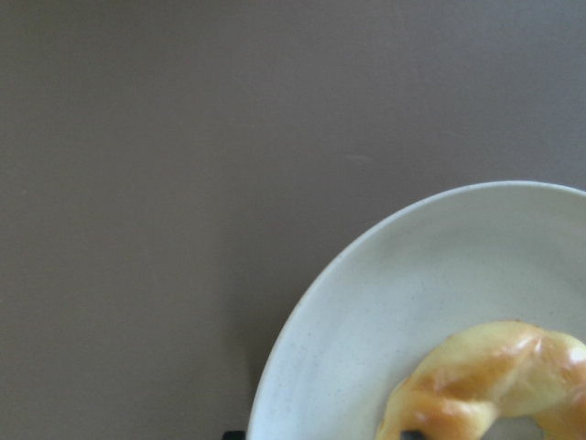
Please compute the straight-line distance between pixel column 87, row 35 and pixel column 201, row 171. (Unit: centimeters) No need to be exact. Tell me briefly.
7 cm or so.
What's the distance from my viewpoint to pixel column 201, row 171? (Unit: centimeters) No need to be exact. Tell me briefly.
Pixel column 201, row 171 sits about 17 cm away.
I need to know if pixel column 103, row 71 is closer than 11 cm to the camera.
No
